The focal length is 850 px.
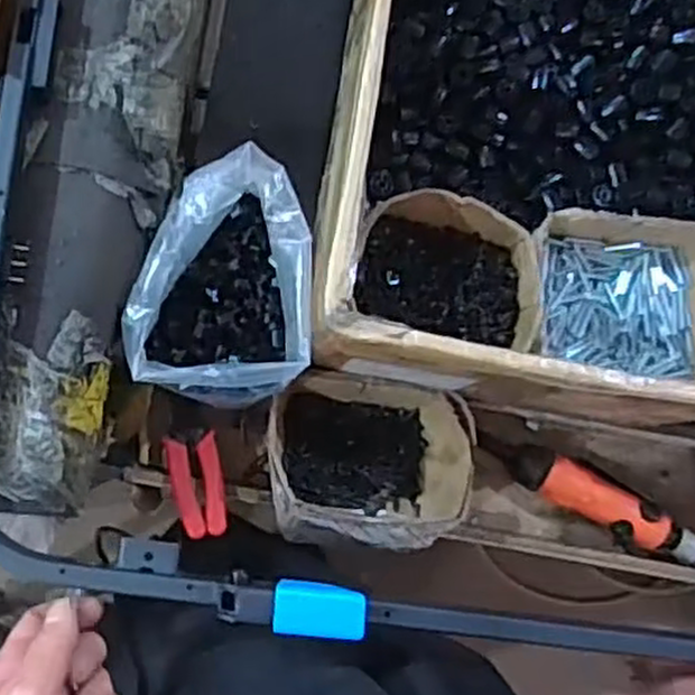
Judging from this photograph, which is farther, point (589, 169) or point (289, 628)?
point (589, 169)

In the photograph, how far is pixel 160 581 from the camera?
525mm

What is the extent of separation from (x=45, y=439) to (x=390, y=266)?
1.138ft

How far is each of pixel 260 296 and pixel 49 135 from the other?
8.08 inches

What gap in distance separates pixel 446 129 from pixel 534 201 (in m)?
0.10

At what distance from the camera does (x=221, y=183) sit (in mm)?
626

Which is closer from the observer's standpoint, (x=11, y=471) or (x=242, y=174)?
(x=11, y=471)

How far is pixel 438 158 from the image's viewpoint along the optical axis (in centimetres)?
79.8

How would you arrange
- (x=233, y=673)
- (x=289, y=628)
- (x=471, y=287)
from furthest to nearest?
(x=471, y=287) > (x=233, y=673) > (x=289, y=628)

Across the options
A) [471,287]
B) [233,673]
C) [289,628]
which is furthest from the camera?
[471,287]

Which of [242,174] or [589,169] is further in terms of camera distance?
[589,169]

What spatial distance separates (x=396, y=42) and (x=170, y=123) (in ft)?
0.87

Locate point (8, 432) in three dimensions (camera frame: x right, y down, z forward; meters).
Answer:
(-0.229, 0.057, 0.546)

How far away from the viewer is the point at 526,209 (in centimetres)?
79.8

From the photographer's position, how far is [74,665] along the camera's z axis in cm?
50.6

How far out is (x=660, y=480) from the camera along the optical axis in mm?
875

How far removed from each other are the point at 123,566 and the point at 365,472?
309 mm

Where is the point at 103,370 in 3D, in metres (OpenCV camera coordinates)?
(-0.177, 0.017, 0.598)

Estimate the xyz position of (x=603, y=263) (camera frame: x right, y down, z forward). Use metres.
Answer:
(0.224, -0.075, 0.818)

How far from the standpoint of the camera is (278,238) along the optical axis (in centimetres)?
64.5

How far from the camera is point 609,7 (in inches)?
32.92

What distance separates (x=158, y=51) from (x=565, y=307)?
16.40 inches

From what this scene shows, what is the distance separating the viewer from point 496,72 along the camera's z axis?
2.669ft
